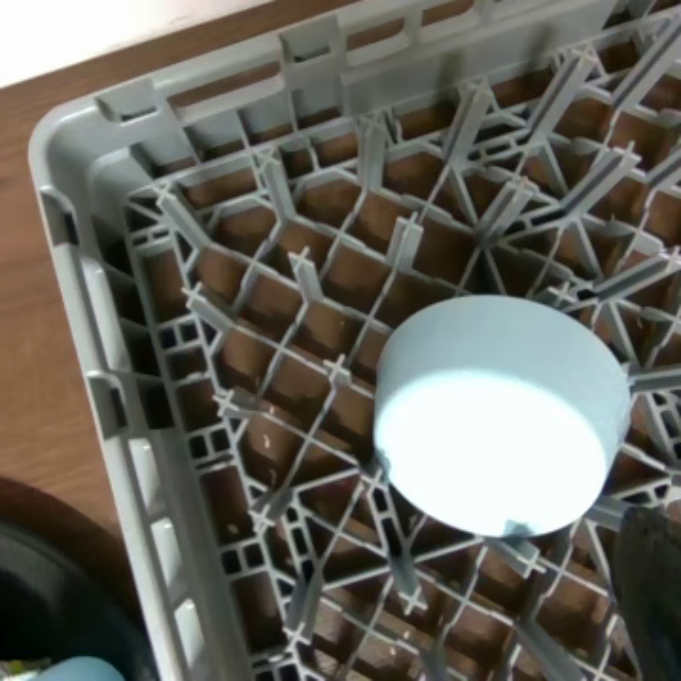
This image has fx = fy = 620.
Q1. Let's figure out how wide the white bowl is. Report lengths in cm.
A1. 10.5

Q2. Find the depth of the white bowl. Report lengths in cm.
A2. 24.7

